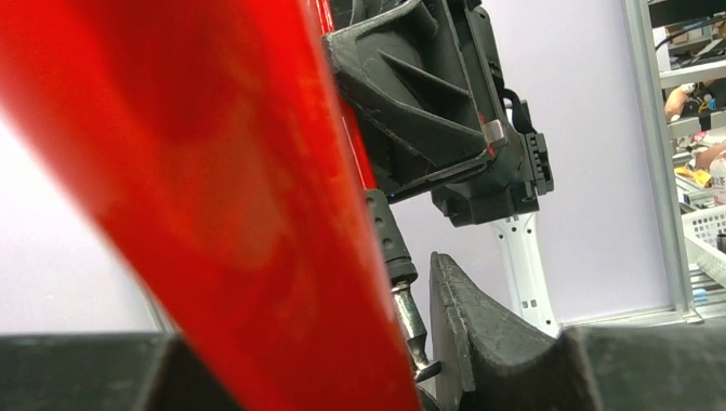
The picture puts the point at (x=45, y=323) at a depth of 32.6 in.
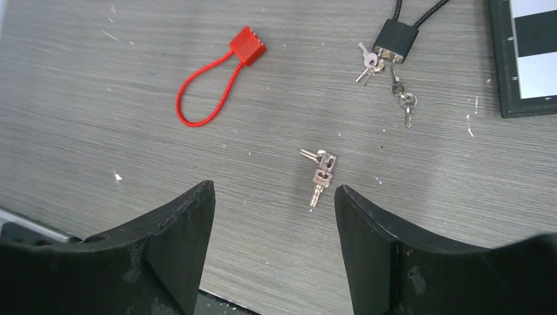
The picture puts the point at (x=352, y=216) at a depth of 4.5 in.
